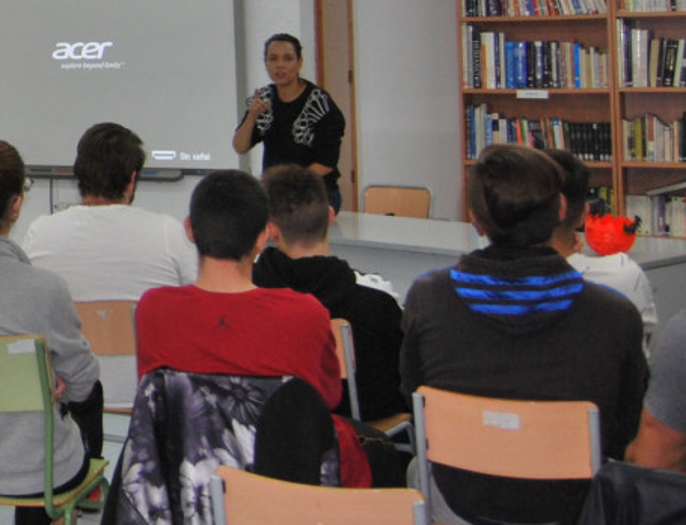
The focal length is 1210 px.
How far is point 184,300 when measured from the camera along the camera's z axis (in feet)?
7.41

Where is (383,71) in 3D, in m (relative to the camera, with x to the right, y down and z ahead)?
(0.24, -1.13, 7.19)

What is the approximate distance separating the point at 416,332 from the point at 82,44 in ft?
14.9

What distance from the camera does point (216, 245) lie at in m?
2.28

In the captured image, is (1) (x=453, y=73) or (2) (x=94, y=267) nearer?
(2) (x=94, y=267)

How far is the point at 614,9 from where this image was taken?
631cm

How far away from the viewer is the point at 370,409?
10.1 ft

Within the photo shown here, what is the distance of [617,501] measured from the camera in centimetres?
140

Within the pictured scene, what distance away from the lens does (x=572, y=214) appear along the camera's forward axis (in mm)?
2970

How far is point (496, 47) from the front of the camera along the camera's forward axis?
6.63 m

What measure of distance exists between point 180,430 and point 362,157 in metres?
5.18

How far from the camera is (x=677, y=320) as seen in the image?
1804 millimetres

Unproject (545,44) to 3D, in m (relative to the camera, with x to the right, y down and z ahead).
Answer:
(1.09, -1.17, 6.54)

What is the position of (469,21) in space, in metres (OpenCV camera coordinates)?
(0.69, -1.32, 6.64)

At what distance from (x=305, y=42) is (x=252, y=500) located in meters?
4.67

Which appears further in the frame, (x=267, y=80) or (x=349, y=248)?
(x=267, y=80)

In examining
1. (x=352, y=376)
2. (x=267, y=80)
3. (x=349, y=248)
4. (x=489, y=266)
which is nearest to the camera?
(x=489, y=266)

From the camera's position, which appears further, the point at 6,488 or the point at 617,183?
the point at 617,183

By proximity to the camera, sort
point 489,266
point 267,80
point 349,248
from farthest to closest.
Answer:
point 267,80, point 349,248, point 489,266

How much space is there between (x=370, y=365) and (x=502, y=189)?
2.68 feet

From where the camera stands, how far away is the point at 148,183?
6.57 meters

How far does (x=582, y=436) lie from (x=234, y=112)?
171 inches

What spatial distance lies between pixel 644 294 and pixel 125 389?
4.68 feet
